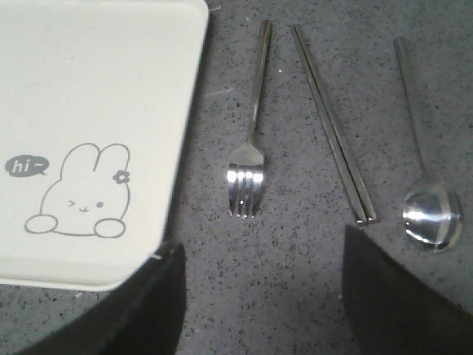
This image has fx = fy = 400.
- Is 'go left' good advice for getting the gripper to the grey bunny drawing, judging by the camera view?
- yes
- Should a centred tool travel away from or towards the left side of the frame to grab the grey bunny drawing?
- towards
